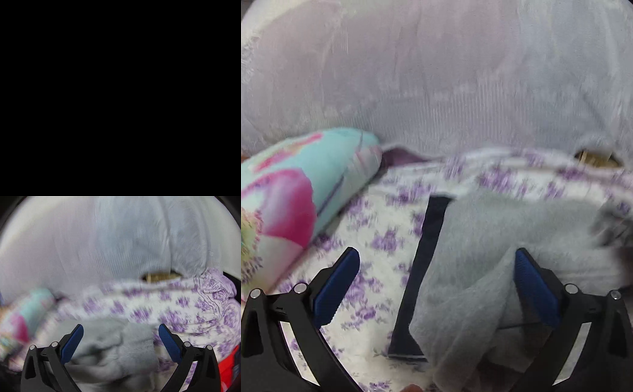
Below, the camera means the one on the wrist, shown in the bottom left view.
Let me know the depth of the spot at pixel x=130, y=310.
A) 26.8 cm
B) 13.1 cm
Answer:
A
what is distance of the spot at pixel x=73, y=297 to the camera
A) 39.6 cm
B) 82.4 cm
Answer:
A
Is it the spot at pixel x=198, y=280 or the spot at pixel x=131, y=319 that's farther from the camera?
A) the spot at pixel x=198, y=280
B) the spot at pixel x=131, y=319
Answer:
A
